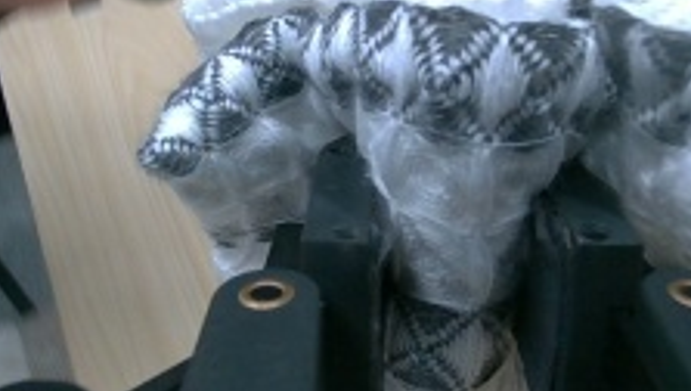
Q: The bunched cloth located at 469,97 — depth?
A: Approximately 2.8 in.
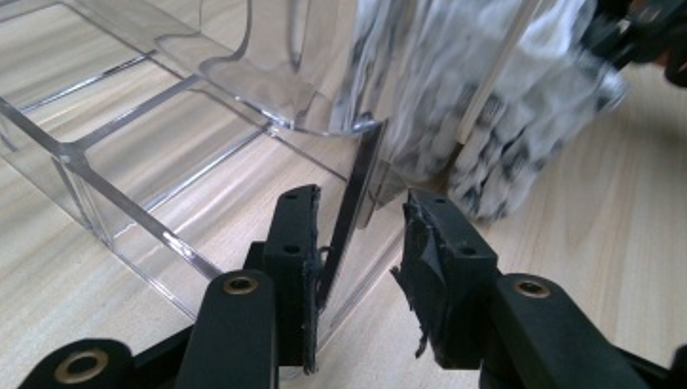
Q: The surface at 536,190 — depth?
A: Approximately 7.9 in.
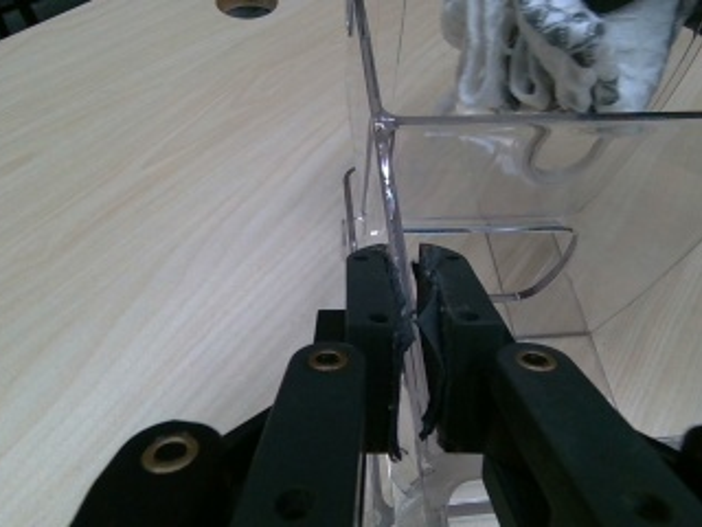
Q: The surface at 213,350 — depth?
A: Approximately 9.0 in.
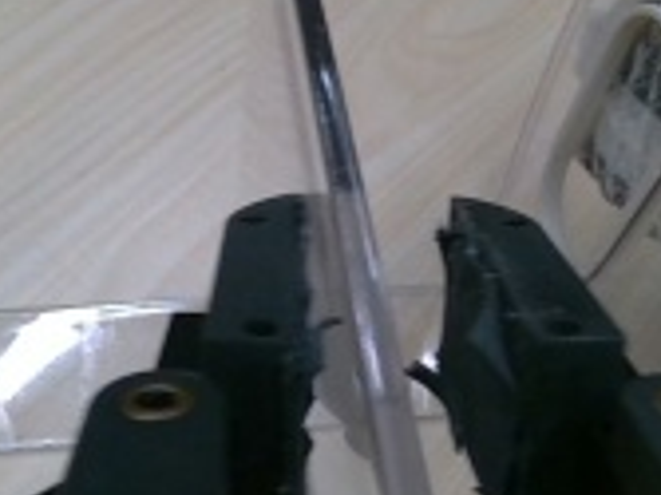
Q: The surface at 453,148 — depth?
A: Approximately 11.5 in.
